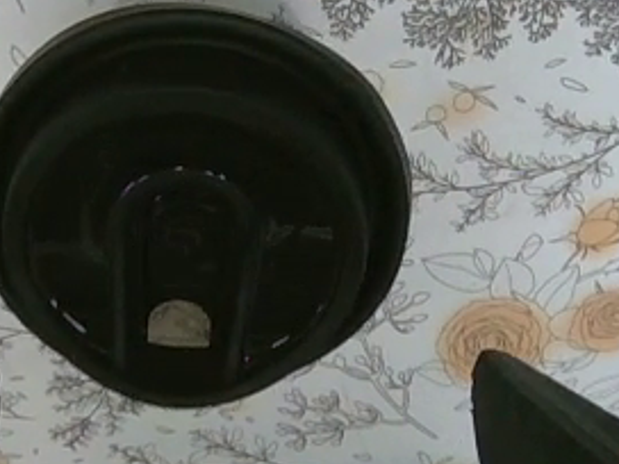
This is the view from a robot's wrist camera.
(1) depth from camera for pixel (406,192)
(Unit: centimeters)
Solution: 18 centimeters
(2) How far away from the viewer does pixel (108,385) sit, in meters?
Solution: 0.19 meters
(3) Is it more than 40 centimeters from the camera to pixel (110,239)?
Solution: No
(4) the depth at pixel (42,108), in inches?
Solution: 6 inches
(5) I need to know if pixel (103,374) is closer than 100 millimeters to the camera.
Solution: No
